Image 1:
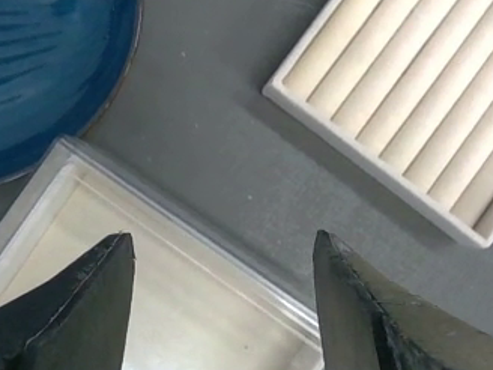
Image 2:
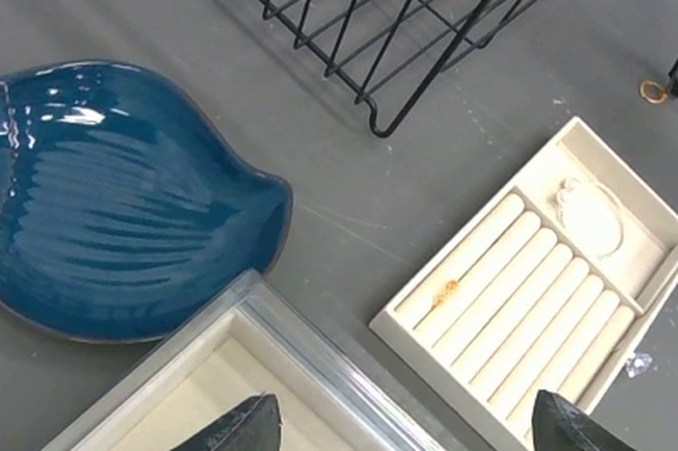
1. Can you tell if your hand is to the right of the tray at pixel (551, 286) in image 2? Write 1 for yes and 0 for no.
0
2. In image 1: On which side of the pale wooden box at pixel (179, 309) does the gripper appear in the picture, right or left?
right
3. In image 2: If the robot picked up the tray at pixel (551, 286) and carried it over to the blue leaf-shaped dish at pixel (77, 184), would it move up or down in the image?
up
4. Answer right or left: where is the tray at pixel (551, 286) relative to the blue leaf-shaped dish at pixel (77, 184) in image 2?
right
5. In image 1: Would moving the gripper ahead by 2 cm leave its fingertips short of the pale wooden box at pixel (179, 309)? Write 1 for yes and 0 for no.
1
